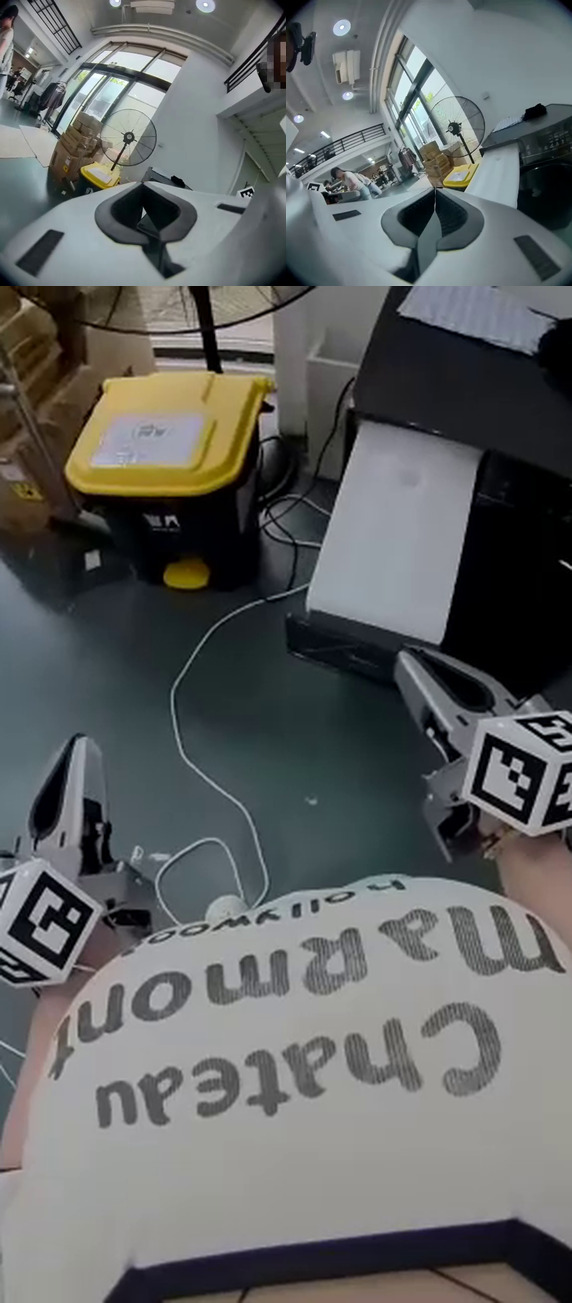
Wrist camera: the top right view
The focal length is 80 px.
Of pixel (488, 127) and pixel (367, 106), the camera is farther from pixel (367, 106).
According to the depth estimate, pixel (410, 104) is 2.7 m from the camera.
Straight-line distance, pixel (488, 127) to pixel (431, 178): 1.3 m.
